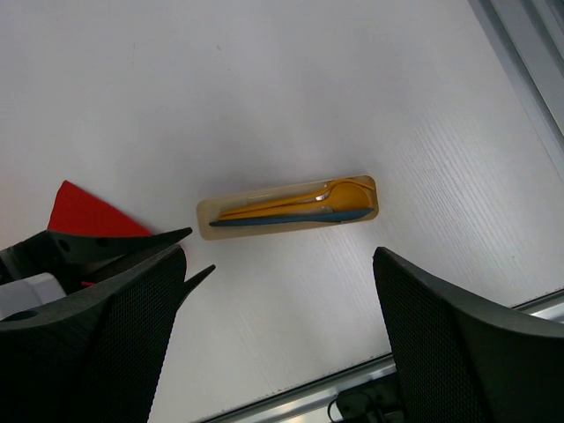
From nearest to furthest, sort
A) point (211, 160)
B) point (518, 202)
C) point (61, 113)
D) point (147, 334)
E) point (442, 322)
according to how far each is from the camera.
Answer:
point (442, 322), point (147, 334), point (518, 202), point (211, 160), point (61, 113)

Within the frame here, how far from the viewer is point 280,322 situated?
40.5 centimetres

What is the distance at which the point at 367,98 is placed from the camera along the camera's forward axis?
0.355m

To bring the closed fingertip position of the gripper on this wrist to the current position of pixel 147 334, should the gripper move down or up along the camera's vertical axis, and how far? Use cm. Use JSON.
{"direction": "down", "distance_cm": 2.1}

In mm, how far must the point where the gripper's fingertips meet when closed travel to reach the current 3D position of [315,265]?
244

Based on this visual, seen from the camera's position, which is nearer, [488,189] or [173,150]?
[488,189]

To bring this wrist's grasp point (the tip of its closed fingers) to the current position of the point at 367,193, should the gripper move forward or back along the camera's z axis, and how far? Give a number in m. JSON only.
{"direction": "forward", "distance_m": 0.197}

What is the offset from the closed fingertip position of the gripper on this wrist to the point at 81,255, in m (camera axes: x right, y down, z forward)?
(-0.114, 0.008, 0.050)

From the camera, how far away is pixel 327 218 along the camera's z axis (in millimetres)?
363

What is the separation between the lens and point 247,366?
42.2 centimetres

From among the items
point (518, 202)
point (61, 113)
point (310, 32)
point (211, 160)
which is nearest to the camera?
point (518, 202)

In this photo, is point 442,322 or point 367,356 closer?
point 442,322

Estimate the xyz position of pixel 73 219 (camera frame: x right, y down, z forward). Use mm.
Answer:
(-282, 12, 460)

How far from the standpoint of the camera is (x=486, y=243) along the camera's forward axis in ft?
1.126

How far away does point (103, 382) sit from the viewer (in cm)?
8.2

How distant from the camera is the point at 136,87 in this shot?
420 mm

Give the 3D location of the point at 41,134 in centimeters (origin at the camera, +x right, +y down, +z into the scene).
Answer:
(-32.6, -10.4, 46.1)

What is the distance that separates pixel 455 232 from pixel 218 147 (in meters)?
0.272

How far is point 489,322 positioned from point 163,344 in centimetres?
10.2

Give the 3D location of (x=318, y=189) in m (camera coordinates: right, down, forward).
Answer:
(0.037, -0.022, 0.365)

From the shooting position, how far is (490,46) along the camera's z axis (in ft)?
1.069

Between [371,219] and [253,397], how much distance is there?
264 millimetres

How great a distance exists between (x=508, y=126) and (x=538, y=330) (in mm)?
331

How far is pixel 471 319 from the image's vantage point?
7.2cm

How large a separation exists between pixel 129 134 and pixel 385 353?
39.9 cm

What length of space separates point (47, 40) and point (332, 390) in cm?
56.7

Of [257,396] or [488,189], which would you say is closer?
[488,189]
